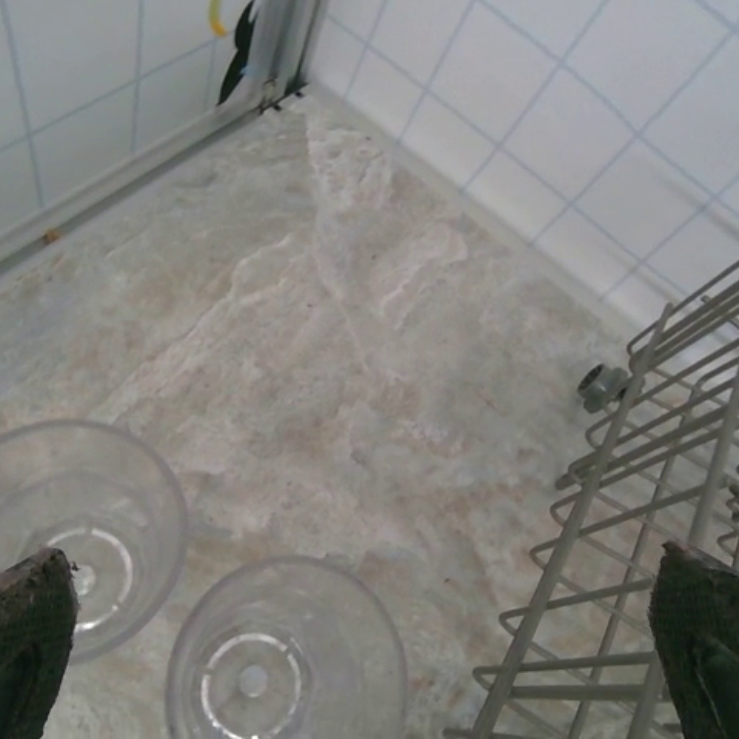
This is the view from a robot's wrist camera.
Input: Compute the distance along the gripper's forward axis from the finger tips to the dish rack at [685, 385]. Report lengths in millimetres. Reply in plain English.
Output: The forward distance from the fingertips along the tool axis to the dish rack at [685, 385] is 321 millimetres.
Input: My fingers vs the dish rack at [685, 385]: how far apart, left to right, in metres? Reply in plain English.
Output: The lateral move that lines the hand up with the dish rack at [685, 385] is 0.241 metres right.
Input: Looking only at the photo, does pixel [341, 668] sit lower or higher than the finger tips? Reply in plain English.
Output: Pixel [341, 668] is lower in the photo.
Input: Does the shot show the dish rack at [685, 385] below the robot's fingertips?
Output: No.
